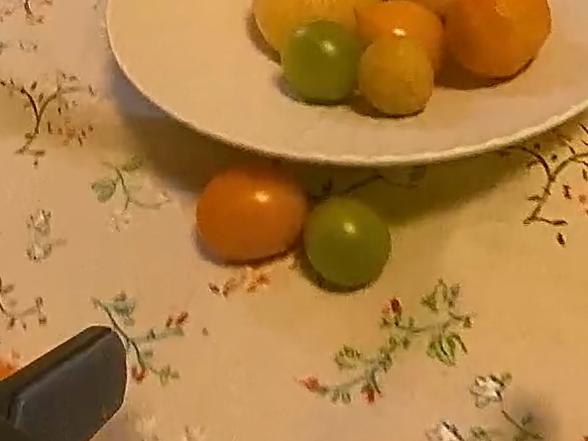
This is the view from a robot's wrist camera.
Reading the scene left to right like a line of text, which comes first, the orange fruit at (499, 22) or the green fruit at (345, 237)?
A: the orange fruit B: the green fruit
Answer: B
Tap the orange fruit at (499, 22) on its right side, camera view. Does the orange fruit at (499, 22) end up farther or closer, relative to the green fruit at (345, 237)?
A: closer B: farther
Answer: A
